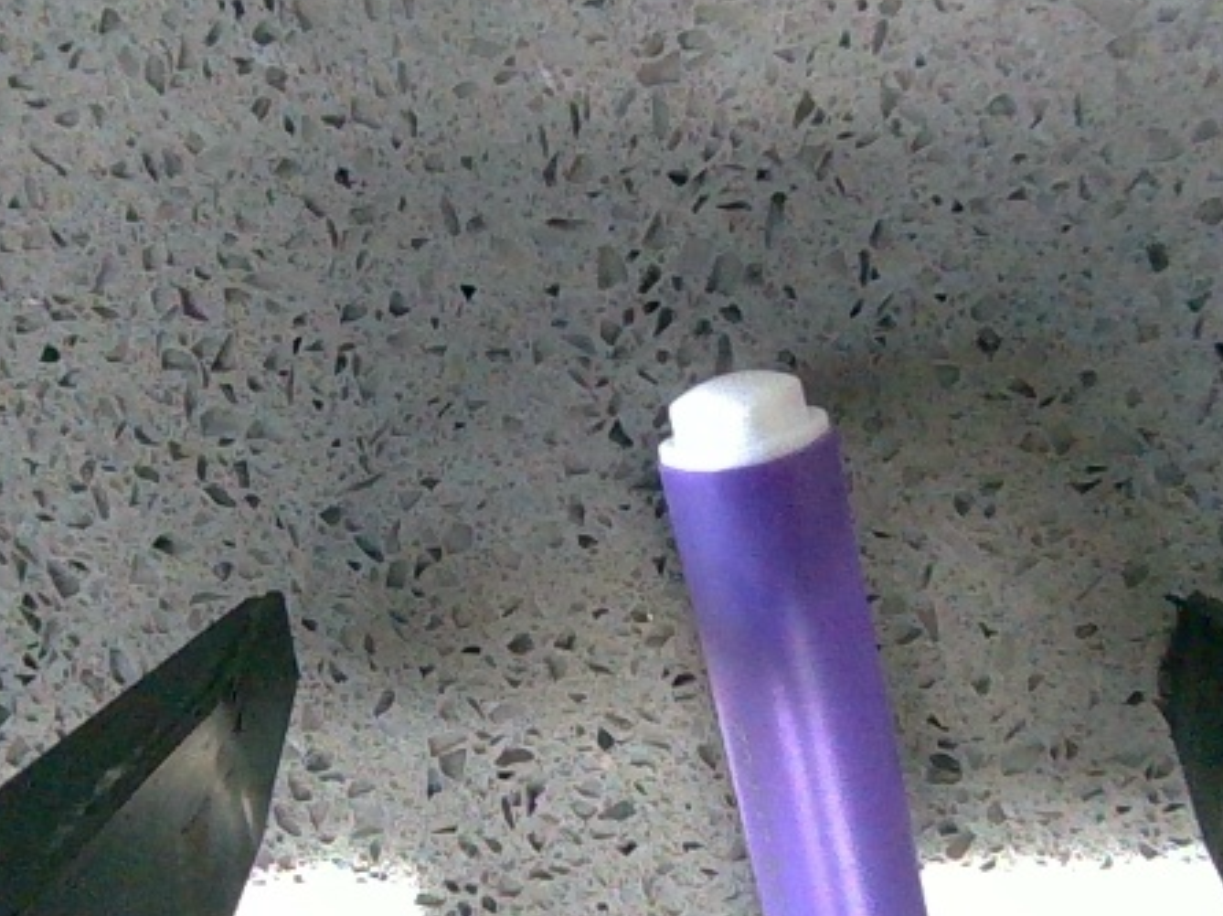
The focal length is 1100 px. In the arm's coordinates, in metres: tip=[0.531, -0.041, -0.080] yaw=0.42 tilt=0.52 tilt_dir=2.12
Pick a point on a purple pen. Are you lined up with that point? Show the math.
Purple pen: at (749, 456)
Going straight down, the gripper lands at: (714, 641)
Error right in the picture ≈ 0.002 m
Error up in the picture ≈ 0.019 m
Picture right, in the arm's axes = (cos(yaw), sin(yaw)) = (cos(0.42), sin(0.42)) = (0.913, 0.408)
Picture up, in the arm's axes = (-sin(yaw), cos(yaw)) = (-0.408, 0.913)
Move = error right × picture right + error up × picture up = 0.002 × (0.913, 0.408) + 0.019 × (-0.408, 0.913) = (-0.006, 0.018) m
Goal = tip + move = (0.531, -0.041) + (-0.006, 0.018) = (0.525, -0.023) m
Length of the move = √((-0.006)² + 0.018²) = 0.019 m
Lined up (within 0.02 m)? 0.019 < 0.02, so yes
